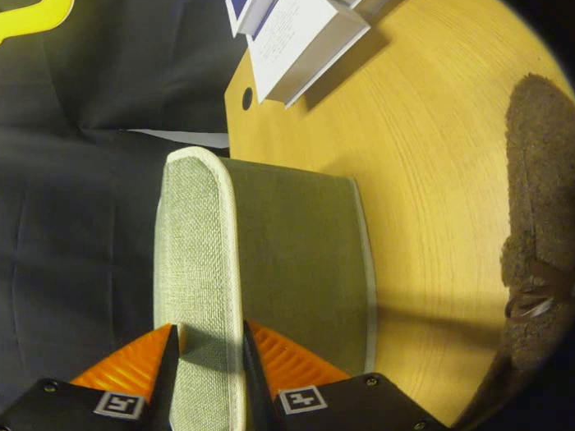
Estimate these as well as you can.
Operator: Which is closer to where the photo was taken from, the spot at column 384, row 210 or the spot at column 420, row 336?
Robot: It looks like the spot at column 420, row 336 is nearer.
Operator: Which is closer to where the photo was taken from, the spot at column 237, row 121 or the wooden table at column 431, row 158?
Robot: It looks like the wooden table at column 431, row 158 is nearer.
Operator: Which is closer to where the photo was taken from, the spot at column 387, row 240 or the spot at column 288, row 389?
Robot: It looks like the spot at column 288, row 389 is nearer.
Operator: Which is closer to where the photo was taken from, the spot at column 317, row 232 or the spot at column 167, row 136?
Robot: It looks like the spot at column 317, row 232 is nearer.
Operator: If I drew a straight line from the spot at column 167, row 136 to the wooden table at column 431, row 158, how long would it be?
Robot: Just about 101.4 cm.
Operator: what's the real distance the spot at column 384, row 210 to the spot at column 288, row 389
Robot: It comes to 19.2 cm.
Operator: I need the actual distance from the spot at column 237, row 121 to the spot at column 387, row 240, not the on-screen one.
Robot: Looks like 50.8 cm.
